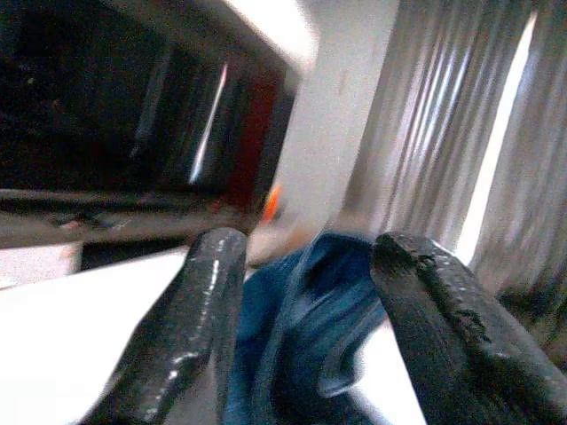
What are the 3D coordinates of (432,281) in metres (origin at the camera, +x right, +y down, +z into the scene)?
(0.030, 0.014, 0.071)

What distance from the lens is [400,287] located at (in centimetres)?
8.5

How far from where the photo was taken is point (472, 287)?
65 millimetres

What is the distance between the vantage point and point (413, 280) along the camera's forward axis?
78 millimetres

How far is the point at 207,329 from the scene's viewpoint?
5.9cm

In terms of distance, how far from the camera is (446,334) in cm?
6.5

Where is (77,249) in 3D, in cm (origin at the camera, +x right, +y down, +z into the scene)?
(-61.3, 11.1, 106.8)

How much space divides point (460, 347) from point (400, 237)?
33 millimetres

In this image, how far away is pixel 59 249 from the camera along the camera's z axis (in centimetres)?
101.6

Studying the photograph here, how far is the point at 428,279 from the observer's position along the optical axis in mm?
73

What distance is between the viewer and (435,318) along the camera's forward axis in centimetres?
6.8

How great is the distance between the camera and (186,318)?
0.196 ft

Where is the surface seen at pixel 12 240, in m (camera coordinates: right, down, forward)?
(-0.702, 0.071, 0.929)
